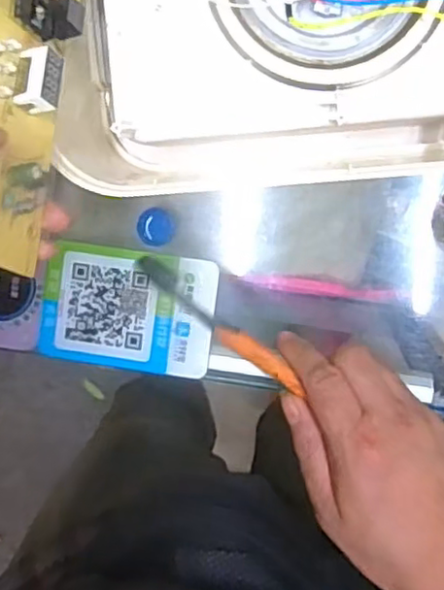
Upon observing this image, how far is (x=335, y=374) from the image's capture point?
0.387 metres

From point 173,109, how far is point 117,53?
48mm

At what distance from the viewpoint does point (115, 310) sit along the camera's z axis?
1.570 ft

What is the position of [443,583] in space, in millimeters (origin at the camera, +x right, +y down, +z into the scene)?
(118, 148, 361)

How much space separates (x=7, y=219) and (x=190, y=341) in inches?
8.06

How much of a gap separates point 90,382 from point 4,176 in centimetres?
132.6

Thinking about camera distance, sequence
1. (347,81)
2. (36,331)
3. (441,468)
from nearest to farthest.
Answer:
1. (347,81)
2. (441,468)
3. (36,331)

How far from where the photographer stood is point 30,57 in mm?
310

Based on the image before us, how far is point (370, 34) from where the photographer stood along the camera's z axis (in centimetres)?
32.3

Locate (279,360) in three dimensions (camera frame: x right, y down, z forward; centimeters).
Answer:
(3.6, 3.7, 39.8)

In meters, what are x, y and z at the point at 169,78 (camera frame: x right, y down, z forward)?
(-0.032, -0.134, 0.368)

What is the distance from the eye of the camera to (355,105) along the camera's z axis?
37.0 cm

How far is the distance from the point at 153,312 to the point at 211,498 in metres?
0.137

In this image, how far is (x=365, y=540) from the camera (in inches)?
14.58

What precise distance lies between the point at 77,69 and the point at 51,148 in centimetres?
9.8

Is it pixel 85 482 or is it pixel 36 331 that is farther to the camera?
pixel 85 482

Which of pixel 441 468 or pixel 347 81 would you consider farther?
pixel 441 468

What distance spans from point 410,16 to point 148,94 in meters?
0.161

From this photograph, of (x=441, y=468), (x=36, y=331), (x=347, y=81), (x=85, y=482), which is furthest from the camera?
(x=85, y=482)

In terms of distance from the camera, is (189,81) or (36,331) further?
(36,331)

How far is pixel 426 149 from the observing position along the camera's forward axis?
0.407 m

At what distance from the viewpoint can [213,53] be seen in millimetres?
365

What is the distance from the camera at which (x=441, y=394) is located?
47.5cm
